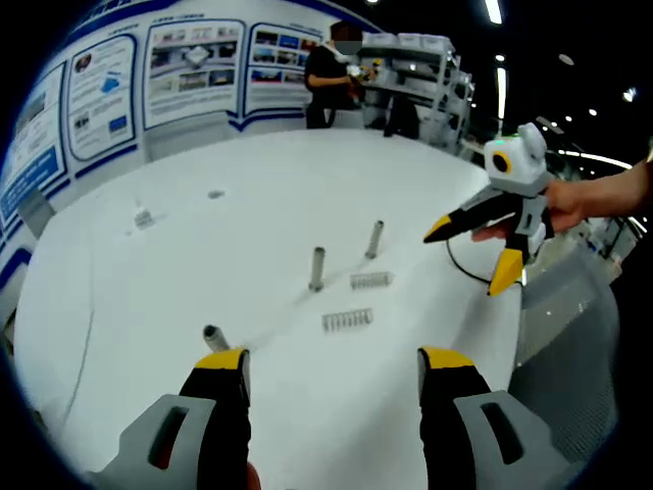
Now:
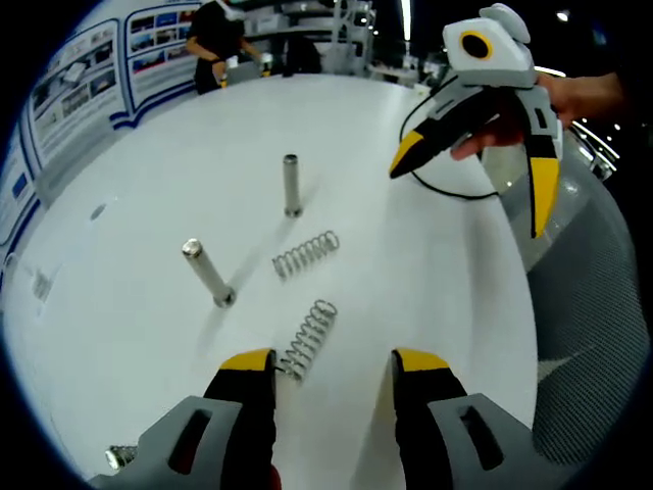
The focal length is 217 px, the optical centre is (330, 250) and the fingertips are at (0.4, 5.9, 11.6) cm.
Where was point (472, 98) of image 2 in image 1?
[494, 199]
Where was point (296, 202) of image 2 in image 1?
[374, 250]
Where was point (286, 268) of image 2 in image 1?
[357, 283]
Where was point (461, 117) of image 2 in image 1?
[482, 212]
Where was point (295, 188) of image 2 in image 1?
[376, 242]
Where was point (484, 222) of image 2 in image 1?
[490, 300]
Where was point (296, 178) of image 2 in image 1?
[379, 236]
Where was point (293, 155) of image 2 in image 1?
[381, 222]
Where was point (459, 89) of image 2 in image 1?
[488, 190]
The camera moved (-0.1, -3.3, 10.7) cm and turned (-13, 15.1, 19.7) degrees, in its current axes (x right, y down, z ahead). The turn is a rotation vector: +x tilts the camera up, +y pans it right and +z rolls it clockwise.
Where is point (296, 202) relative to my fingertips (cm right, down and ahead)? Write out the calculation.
In image 1: (374, 250)
Lens distortion: too large to triangulate
Estimated depth ≈ 18.8 cm
Right of the camera = (x − centre x) × depth ÷ focal length = (296 − 330) × 18.8 ÷ 217 = -2.9 cm
Down from the camera = (y − centre y) × depth ÷ focal length = (202 − 250) × 18.8 ÷ 217 = -4.2 cm
Offset = (right, down, depth) − fingertips = (-2.9, -4.2, 18.8) − (0.4, 5.9, 11.6) = (-3.3, -10.1, 7.2) cm
Between the fingers? no
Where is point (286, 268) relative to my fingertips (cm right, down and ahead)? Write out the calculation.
In image 1: (357, 283)
Lens distortion: small
Corrected for the turn = (357, 283) rotated by (13, -15.1, -19.7) degrees = (301, 233)
Parallax in y = 233 − 268 = -35 px
Pixels from centre = 233 − 250 = -17 px
Depth = (focal length × move down − pixels from centre × move ahead) ÷ parallax = (217 × (-3.3) − (-17) × 10.7) ÷ (-35) = (-716.1 − (-181.9)) ÷ (-35) = -534.2 ÷ (-35) = 15.3 cm
Right of the camera ≈ -3.2 cm
Down from the camera ≈ 1.4 cm
Offset = (right, down, depth) − fingertips = (-3.2, 1.4, 15.3) − (0.4, 5.9, 11.6) = (-3.6, -4.5, 3.7) cm
Between the fingers? no
